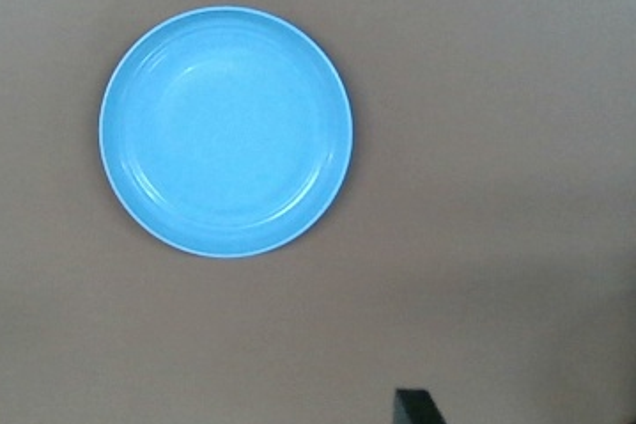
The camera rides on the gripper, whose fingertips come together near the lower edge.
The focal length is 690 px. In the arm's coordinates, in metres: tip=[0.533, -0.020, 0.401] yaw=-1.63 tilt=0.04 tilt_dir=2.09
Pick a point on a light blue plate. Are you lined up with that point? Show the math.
Light blue plate: at (225, 139)
Where the gripper would land: (241, 161)
Gap right in the picture ≈ -0.013 m
Gap up in the picture ≈ 0.018 m
Picture right, in the arm's axes = (cos(yaw), sin(yaw)) = (cos(-1.63), sin(-1.63)) = (-0.059, -0.998)
Picture up, in the arm's axes = (-sin(yaw), cos(yaw)) = (0.998, -0.059)
Move = gap right · picture right + gap up · picture up = -0.013 · (-0.059, -0.998) + 0.018 · (0.998, -0.059) = (0.019, 0.012) m
Goal = tip + move = (0.533, -0.020) + (0.019, 0.012) = (0.552, -0.008) m
Distance to move = √(0.019² + 0.012²) = 0.022 m
Lined up (within 0.02 m)? 0.022 ≥ 0.02, so no
